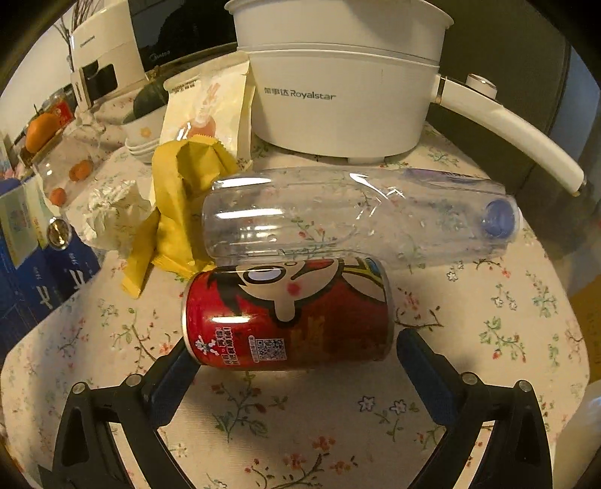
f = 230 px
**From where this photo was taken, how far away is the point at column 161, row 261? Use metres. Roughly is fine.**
0.15 metres

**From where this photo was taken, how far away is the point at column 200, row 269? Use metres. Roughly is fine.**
0.13 metres

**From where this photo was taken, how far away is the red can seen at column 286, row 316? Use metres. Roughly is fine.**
0.08 metres

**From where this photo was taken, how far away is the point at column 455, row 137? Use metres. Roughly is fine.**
0.28 metres

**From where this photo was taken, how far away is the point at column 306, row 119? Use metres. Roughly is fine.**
0.17 metres

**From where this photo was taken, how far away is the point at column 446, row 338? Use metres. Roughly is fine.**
0.12 metres

